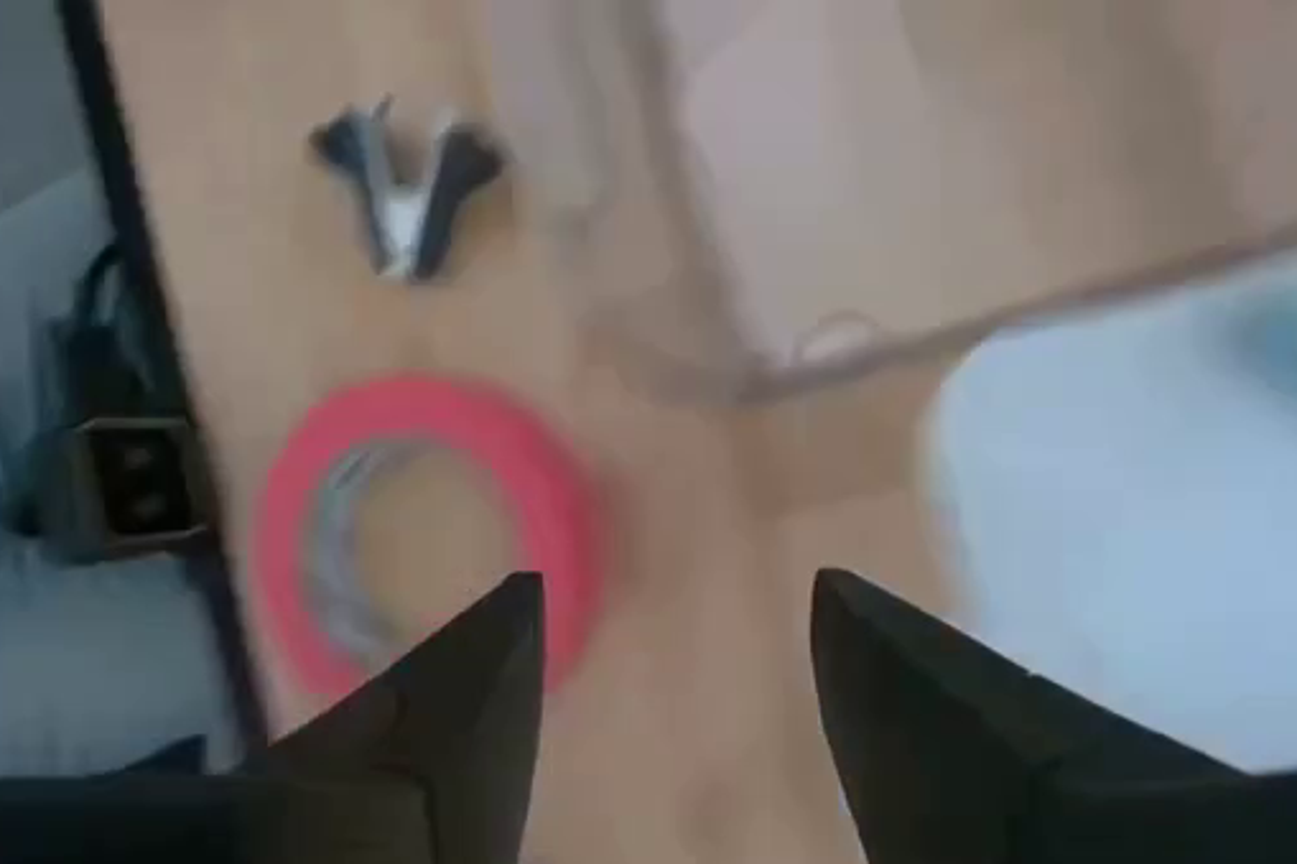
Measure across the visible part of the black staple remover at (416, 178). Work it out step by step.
Actual span ≈ 4.7 cm
Endpoints: (365, 205), (492, 139)
Span in pixels = sqrt((492 - 365)^2 + (205 - 139)^2) = 143 px
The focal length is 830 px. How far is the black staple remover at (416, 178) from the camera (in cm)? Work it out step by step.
Distance from the camera = focal length * actual span / span in pixels = 830 * 4.7 / 143 = 27.3 cm
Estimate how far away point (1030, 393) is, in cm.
22.6
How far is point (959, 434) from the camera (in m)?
0.233
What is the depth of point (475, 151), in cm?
26.4
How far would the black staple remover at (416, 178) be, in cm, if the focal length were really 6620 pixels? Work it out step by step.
Distance from the camera = focal length * actual span / span in pixels = 6620 * 4.7 / 143 = 217.6 cm
